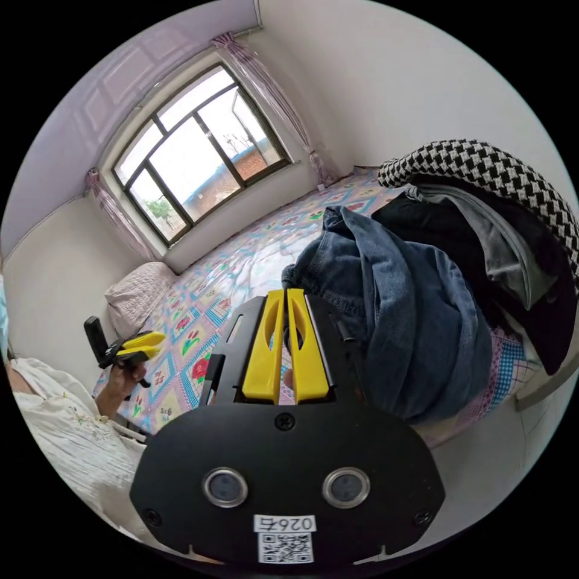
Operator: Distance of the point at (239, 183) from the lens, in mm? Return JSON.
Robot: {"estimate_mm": 1654}
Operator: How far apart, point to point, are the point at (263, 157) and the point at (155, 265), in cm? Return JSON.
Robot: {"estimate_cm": 188.9}
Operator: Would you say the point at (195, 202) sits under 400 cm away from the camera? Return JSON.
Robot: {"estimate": true}
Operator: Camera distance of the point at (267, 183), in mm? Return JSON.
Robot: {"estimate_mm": 1541}
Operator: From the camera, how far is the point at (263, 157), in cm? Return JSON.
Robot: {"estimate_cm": 153.6}
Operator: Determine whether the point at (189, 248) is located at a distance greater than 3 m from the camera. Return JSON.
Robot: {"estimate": false}
